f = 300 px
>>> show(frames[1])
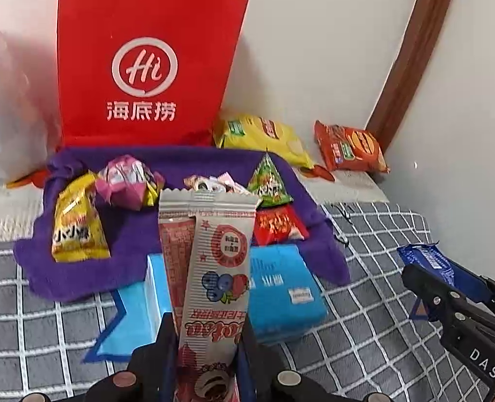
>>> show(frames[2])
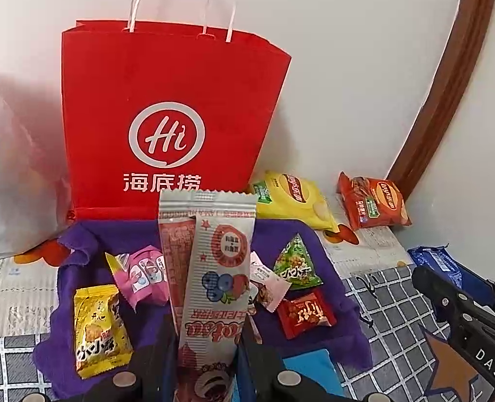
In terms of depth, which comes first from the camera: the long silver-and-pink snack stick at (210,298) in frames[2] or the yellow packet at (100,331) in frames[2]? long silver-and-pink snack stick
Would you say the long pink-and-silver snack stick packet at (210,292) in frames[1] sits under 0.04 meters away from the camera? No.
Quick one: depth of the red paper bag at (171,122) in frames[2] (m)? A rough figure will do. 0.31
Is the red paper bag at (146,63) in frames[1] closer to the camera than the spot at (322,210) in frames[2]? Yes.
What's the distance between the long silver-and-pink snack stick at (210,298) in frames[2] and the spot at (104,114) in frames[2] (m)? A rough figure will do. 0.26
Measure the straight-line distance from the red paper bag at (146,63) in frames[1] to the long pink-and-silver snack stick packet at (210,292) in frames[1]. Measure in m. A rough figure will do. 0.34
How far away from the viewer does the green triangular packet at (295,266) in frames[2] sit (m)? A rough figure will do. 0.38
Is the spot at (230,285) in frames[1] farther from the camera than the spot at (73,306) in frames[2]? No.
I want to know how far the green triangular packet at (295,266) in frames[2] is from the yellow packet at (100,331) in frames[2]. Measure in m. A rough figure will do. 0.25
